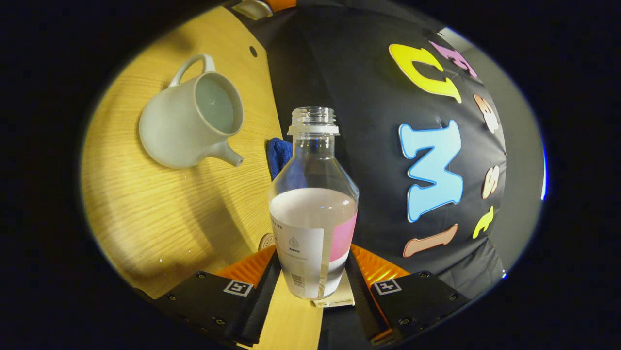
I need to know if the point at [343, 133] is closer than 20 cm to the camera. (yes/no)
no
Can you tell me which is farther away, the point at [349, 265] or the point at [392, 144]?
point at [392, 144]
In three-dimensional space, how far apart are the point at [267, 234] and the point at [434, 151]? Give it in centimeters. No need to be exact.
54
